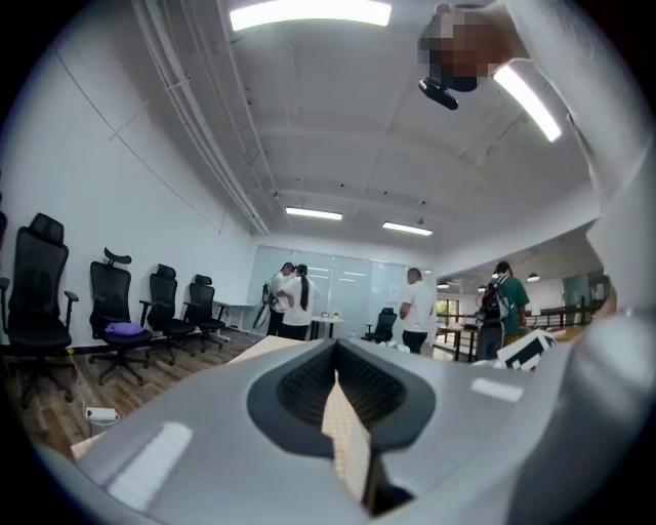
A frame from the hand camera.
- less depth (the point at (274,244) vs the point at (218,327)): the point at (218,327)
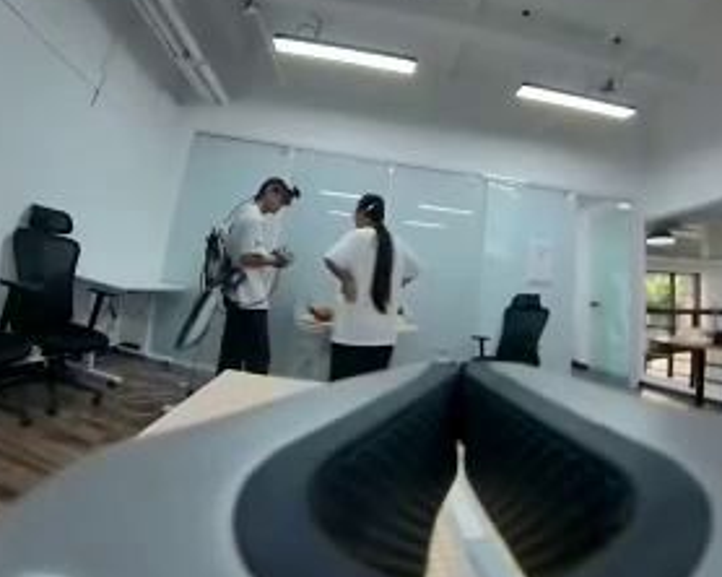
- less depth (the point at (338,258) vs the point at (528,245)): the point at (338,258)
